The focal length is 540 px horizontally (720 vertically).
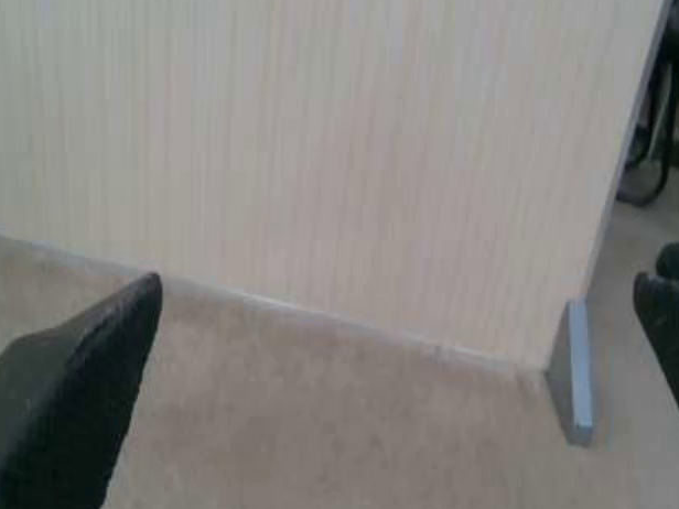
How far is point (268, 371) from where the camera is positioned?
2.460 ft

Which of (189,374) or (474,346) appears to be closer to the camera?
(189,374)

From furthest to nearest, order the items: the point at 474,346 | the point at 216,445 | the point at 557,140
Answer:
the point at 474,346 > the point at 557,140 > the point at 216,445

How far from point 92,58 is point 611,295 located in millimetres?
1042

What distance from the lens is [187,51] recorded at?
76.6 centimetres

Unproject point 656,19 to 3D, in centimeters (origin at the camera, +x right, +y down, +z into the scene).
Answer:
(40.0, -22.3, 67.5)

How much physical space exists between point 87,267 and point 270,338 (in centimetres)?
32.7

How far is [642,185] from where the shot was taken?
1906 mm

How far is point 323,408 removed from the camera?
0.712m

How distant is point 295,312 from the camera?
878 millimetres

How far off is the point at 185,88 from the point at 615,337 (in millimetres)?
832

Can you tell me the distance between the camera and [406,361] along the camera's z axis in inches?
32.40

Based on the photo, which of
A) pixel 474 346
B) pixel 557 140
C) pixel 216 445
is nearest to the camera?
pixel 216 445

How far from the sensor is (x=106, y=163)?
839mm

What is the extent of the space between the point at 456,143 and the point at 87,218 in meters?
0.589

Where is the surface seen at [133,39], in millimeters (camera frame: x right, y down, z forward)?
(-289, -227, 769)

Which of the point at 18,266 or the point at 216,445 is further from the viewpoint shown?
the point at 18,266

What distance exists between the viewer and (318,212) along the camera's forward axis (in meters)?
0.822

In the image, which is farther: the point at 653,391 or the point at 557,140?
the point at 653,391

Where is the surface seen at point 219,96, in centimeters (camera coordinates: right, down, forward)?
(-17.2, -17.0, 78.2)

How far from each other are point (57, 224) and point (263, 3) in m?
0.447

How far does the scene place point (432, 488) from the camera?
2.078ft

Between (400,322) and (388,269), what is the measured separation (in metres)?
0.074
